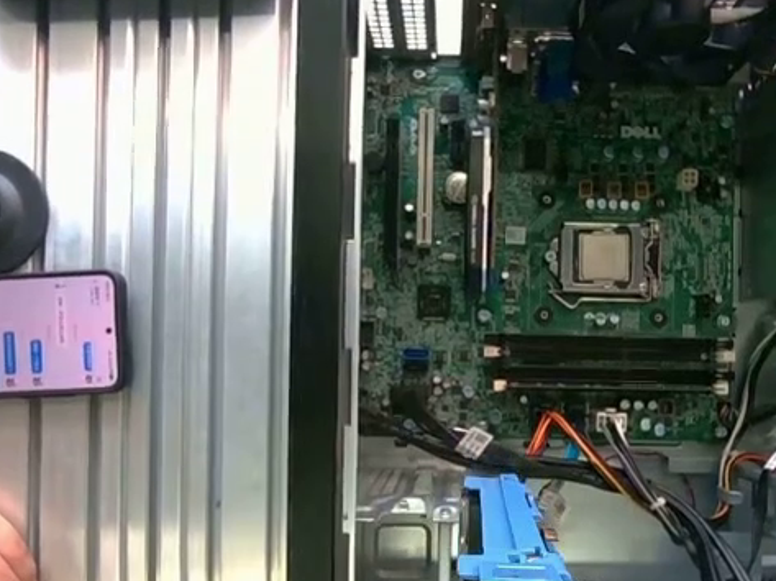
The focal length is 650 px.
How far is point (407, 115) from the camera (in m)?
0.417
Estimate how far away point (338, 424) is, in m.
0.261
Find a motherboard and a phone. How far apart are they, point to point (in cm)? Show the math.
Motherboard: at (550, 222), depth ≈ 42.0 cm
Phone: at (40, 333), depth ≈ 41.3 cm
Offset in the image plane ≈ 33.6 cm
Depth offset = 42.0 - 41.3 = 0.7 cm
Total distance = √(offset in the image plane² + depth offset²) = √(33.6² + 0.7²) = 33.6 cm
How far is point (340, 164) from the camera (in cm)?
26.1
